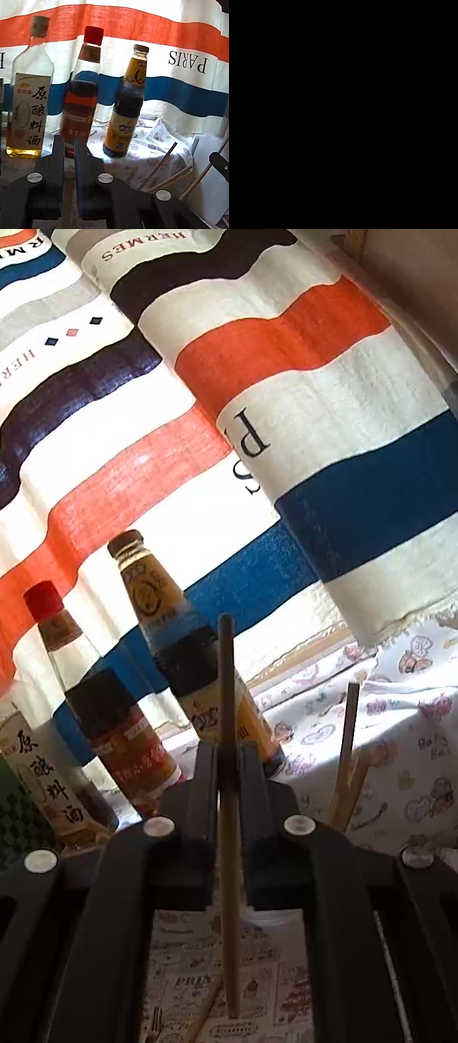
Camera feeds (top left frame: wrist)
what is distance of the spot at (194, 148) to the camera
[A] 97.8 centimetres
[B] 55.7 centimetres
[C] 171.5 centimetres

B

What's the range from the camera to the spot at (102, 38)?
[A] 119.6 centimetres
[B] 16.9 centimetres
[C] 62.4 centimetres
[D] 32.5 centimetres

D

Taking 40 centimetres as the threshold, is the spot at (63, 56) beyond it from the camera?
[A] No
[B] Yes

A

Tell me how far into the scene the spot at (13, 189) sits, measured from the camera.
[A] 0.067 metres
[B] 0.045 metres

A

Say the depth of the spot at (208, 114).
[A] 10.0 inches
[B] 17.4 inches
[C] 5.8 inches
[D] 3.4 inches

B

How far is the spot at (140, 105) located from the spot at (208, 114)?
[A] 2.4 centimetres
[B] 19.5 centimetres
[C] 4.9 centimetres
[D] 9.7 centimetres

B

